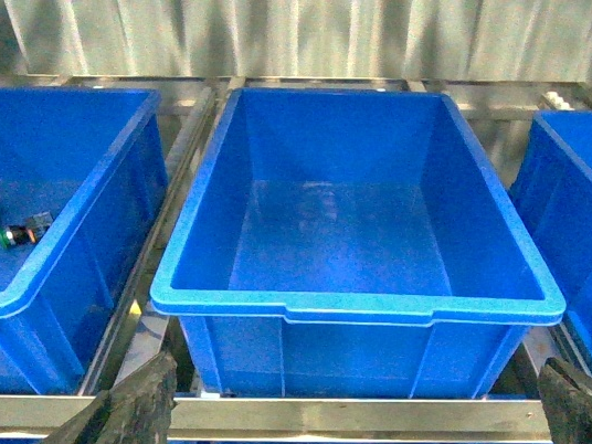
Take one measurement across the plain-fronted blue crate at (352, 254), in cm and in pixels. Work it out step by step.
Physical size ≈ 36.0 cm
Edge pixels: (171, 240), (536, 249)
Apparent size = sqrt((536 - 171)^2 + (249 - 240)^2) = 365 px
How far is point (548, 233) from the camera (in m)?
0.637
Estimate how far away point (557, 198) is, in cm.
62.0
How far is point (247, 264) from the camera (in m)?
0.665
